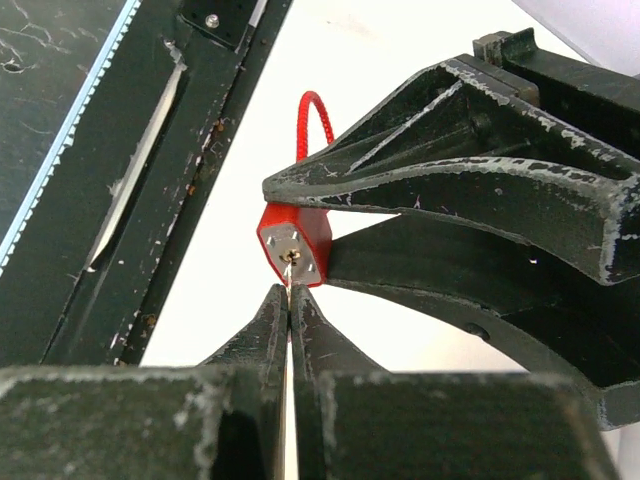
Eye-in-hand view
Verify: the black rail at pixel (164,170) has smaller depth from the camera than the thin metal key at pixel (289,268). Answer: no
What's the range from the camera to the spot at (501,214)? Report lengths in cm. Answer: 10.6 centimetres
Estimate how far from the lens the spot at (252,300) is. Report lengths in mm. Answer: 452 millimetres
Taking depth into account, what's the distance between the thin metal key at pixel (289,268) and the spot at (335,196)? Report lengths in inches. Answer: 1.5 inches
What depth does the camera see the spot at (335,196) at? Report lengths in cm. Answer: 14.1 centimetres
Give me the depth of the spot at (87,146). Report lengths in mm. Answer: 392 millimetres
